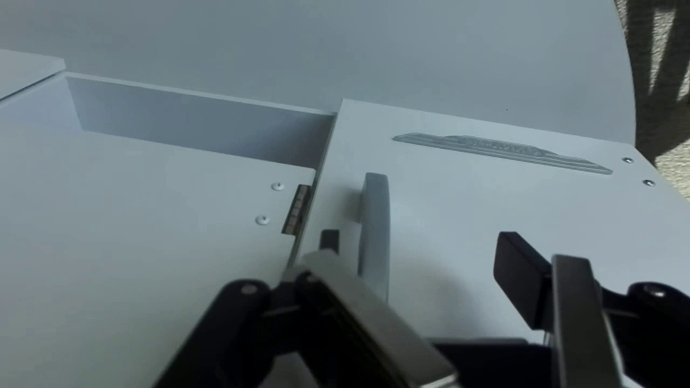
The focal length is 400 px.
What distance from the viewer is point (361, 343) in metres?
0.086

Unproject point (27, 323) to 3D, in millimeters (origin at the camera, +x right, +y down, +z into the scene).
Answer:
(-125, 50, 156)

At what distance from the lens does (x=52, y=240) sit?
0.191m

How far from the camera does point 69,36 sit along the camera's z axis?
404mm

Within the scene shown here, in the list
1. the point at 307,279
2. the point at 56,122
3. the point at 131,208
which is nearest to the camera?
the point at 307,279

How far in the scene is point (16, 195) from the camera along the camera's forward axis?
213 millimetres

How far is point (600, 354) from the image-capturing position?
80mm

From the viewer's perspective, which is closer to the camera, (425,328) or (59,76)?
(425,328)

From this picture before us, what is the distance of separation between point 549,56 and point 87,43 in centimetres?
45.6

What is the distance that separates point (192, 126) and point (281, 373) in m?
0.286

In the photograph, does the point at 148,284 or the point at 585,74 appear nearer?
the point at 148,284

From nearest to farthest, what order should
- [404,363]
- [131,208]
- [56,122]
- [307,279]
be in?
[404,363] → [307,279] → [131,208] → [56,122]

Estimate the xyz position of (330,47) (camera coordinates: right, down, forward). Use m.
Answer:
(-0.015, -0.144, 0.383)

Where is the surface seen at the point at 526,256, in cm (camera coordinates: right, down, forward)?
(6.5, 2.2, 14.3)

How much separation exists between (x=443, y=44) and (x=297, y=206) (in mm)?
239

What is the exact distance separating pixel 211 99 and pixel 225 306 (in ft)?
0.962

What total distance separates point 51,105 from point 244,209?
25.3cm

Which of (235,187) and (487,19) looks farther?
(487,19)

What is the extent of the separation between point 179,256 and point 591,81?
387 mm

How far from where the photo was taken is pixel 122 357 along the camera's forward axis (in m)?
0.148

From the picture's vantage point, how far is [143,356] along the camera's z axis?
149mm

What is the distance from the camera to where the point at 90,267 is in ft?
0.590

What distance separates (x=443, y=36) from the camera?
36.7 centimetres
